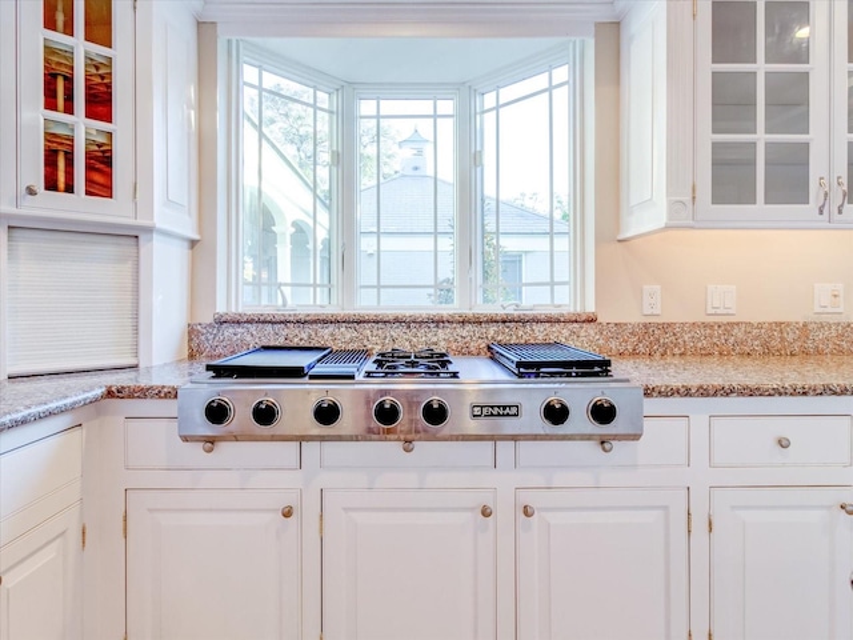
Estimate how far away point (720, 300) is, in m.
1.82
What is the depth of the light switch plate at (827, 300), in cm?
181.0
